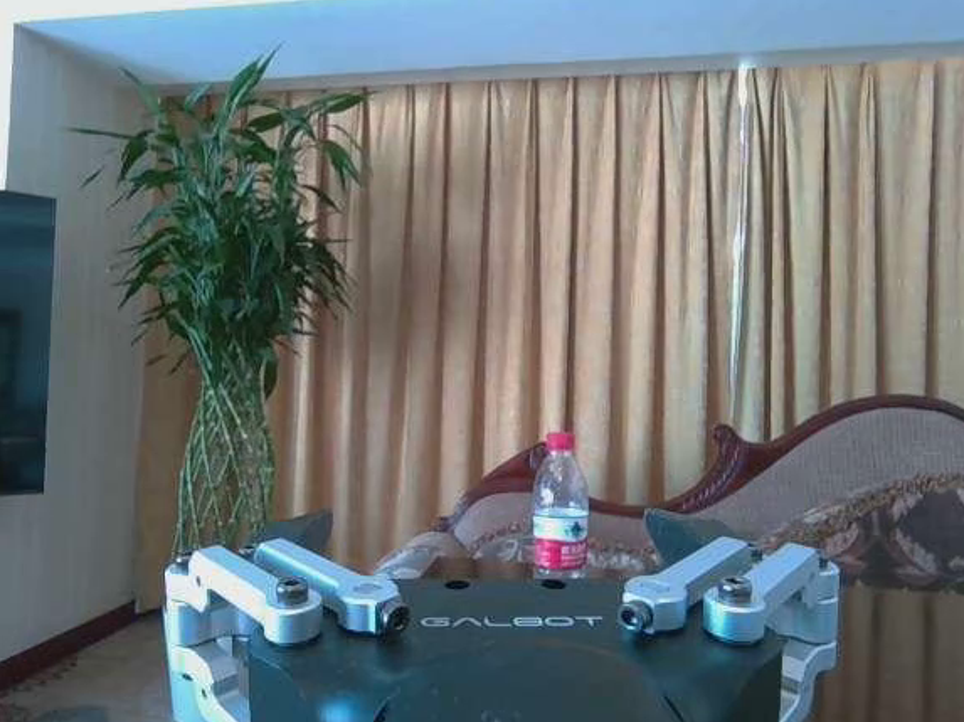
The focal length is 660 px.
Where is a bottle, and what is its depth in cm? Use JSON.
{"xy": [561, 493], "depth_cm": 73.5}
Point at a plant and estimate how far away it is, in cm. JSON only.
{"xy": [236, 263], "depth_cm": 207.2}
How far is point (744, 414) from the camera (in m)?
2.518
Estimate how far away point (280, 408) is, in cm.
285.3
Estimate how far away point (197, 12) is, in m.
2.150
